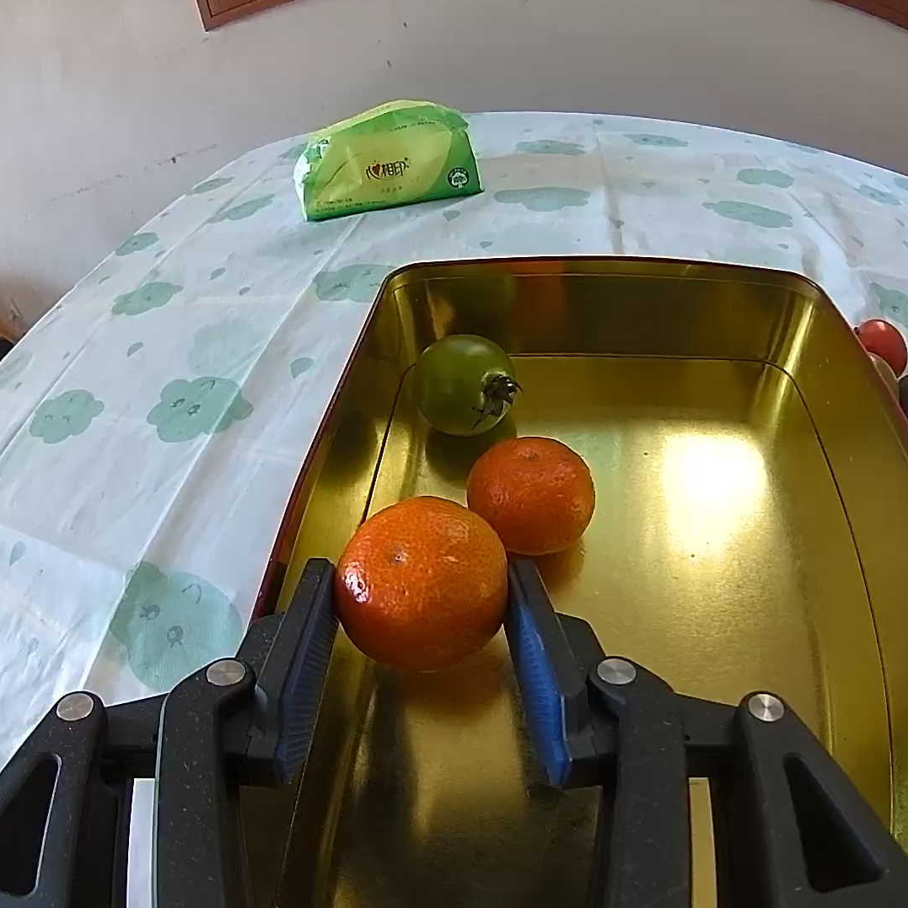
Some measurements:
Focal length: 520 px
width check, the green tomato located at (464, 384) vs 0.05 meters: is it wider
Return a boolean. False
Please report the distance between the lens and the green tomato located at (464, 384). 17.4 centimeters
